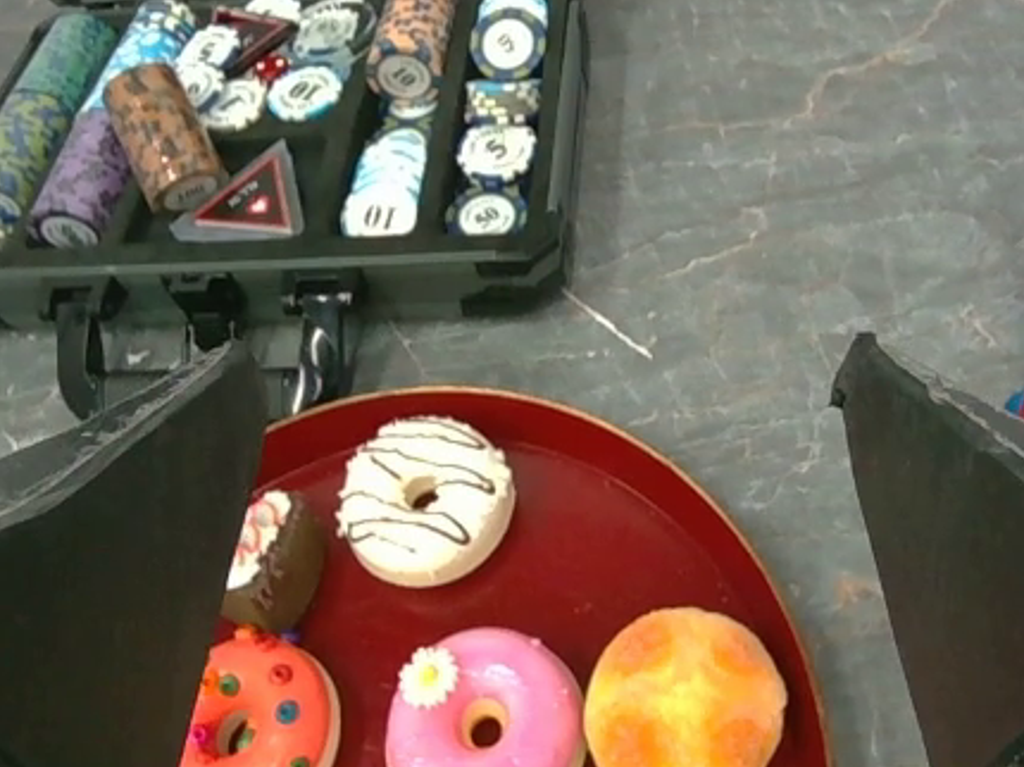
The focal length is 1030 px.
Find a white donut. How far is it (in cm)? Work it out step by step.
Pixel: (429, 496)
Edges: (339, 502), (513, 502)
Span in the image = 513 − 339 = 174 px
Real span ≈ 6.9 cm
Depth = focal length × real span ÷ span in the image = 1030 × 6.9 ÷ 174 = 40.8 cm
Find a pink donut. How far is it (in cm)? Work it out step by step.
Pixel: (486, 749)
Edges: (389, 724), (579, 724)
Span in the image = 579 − 389 = 190 px
Real span ≈ 6.5 cm
Depth = focal length × real span ÷ span in the image = 1030 × 6.5 ÷ 190 = 35.2 cm
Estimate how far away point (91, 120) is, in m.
0.526
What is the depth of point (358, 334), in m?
0.494
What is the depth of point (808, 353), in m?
0.461
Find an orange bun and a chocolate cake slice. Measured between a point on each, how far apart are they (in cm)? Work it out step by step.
Orange bun: at (682, 718), depth ≈ 33.1 cm
Chocolate cake slice: at (282, 546), depth ≈ 39.0 cm
Offset in the image plane ≈ 15.0 cm
Depth offset = 39.0 − 33.1 = 5.9 cm
Distance = √(offset in the image plane² + depth offset²) = √(15.0² + 5.9²) = 16.1 cm
